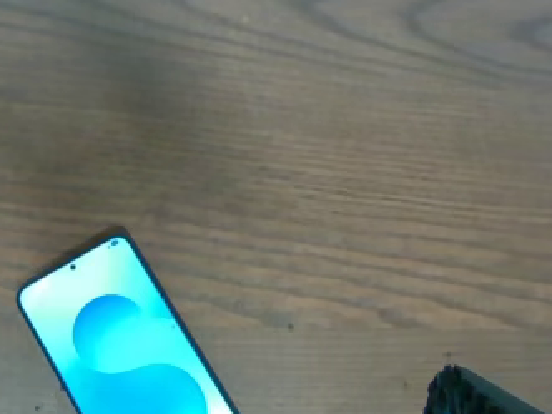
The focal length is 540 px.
> What is the Euclidean distance between point (441,211) and point (290,147) (cm)? Format: JSON
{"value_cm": 12.1}
> Q: distance between point (265,150) and point (393,173) (cm)? Format: JSON
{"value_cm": 9.8}
> What's the distance to point (441,211) from the camera position (cm)? Format: JSON
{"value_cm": 41.5}
> Which object has the greater depth, point (80,411) or point (265,150)? Format: JSON
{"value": "point (265,150)"}
> Give me the direct distance from point (80,411) to point (291,69). Measure in cm. Format: JSON
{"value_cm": 27.8}
